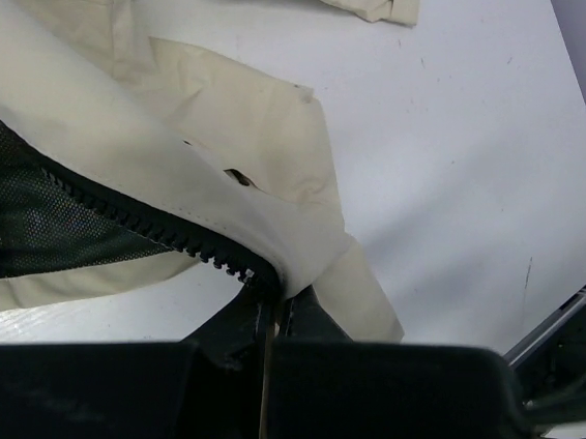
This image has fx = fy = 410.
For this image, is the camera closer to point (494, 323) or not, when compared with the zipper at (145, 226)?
No
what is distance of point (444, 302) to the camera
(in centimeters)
The distance from the camera to point (444, 302) is 46.7 cm.
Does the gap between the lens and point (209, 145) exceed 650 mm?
No
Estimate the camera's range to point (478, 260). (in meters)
From the viewpoint of this photo, point (478, 260) is 0.491 m away.
